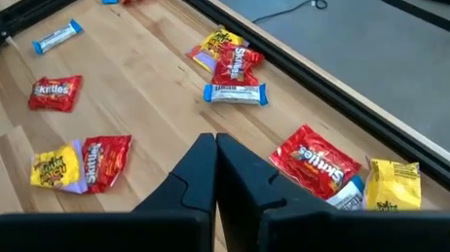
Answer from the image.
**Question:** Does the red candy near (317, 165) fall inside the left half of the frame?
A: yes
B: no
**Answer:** B

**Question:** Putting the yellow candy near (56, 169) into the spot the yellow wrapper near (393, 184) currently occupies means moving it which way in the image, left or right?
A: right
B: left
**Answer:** A

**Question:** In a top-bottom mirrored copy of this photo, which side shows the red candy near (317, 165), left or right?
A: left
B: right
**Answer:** B

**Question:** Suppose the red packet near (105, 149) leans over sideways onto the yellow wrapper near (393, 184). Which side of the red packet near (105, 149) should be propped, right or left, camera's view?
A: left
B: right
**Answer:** B

